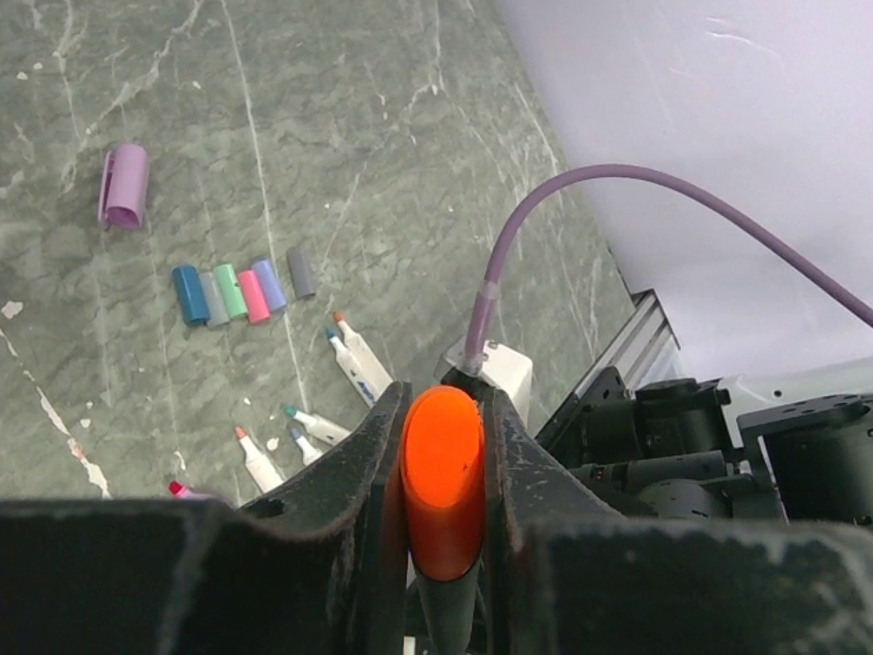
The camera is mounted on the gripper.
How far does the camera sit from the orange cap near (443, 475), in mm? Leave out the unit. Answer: 102
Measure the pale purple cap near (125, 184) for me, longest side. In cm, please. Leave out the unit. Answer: 4.3
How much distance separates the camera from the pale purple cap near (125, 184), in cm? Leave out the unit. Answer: 29.9
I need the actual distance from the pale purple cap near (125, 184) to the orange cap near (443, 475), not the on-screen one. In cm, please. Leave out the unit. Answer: 28.0
